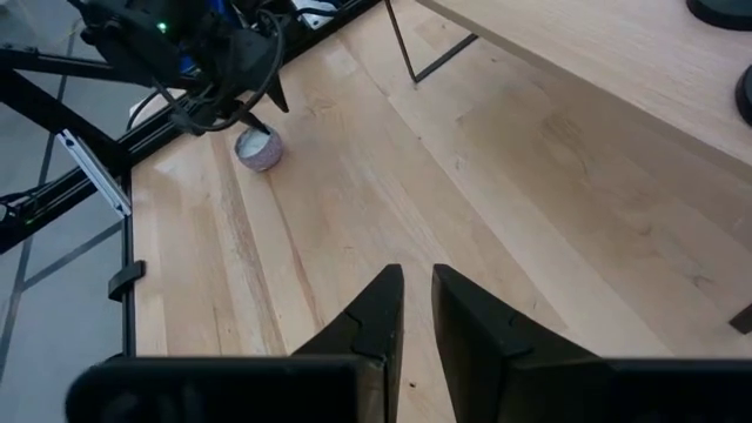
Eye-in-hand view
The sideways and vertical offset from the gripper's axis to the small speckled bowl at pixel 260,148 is 6.5 in left and 1.6 in down.
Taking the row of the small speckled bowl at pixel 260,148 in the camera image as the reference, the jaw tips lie below it.
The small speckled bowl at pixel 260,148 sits 17.0 in from the gripper's fingertips.
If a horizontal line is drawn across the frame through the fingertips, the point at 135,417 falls below it.
